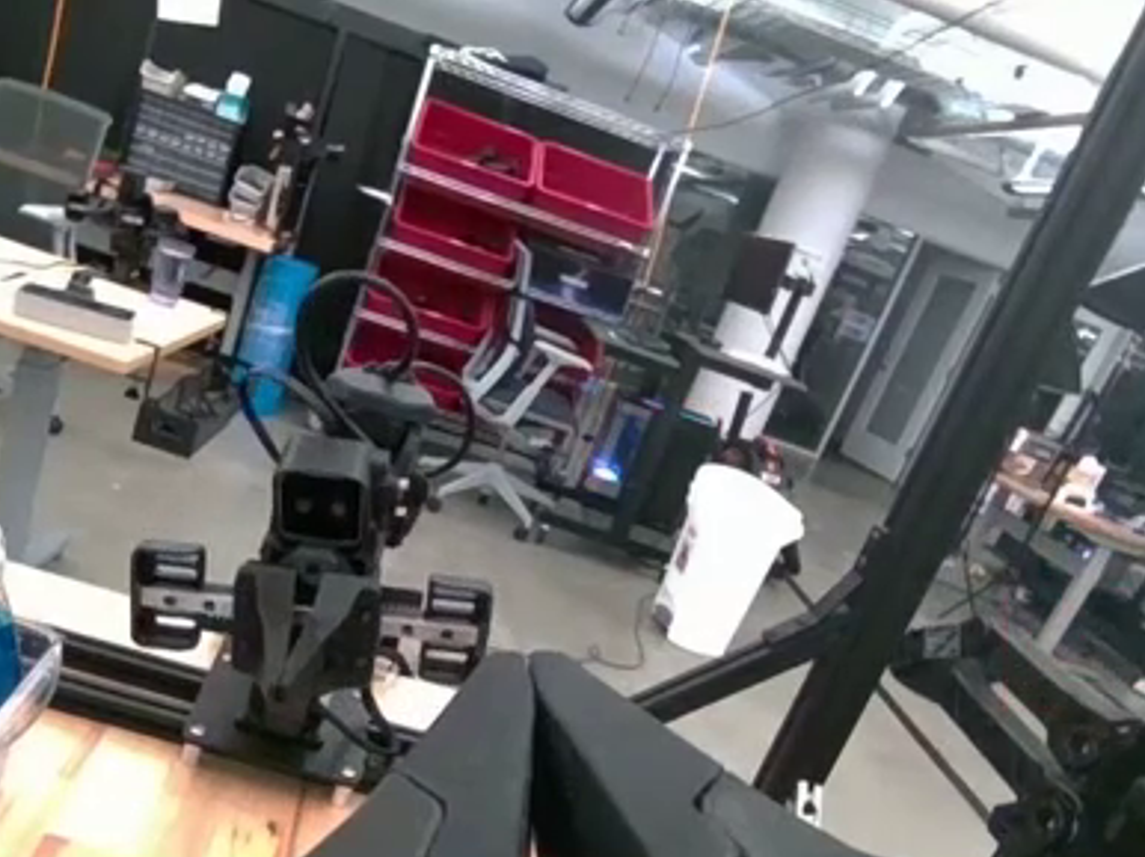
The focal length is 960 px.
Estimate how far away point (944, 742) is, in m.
3.463
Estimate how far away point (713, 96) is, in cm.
462.6
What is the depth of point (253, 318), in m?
3.700
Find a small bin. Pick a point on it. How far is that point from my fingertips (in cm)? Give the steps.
Where the fingertips would meet: pixel (536, 704), depth ≈ 11.0 cm
Small bin: pixel (470, 146), depth ≈ 413.3 cm
Ahead = object depth − fingertip depth = 413.3 − 11.0 = 402.3 cm
Right of the fingertips ≈ 9.0 cm
Down from the fingertips ≈ -170.2 cm
Total distance = √(ahead² + right² + down²) = √(402.3² + 9.0² + (-170.2)²) = 436.9 cm
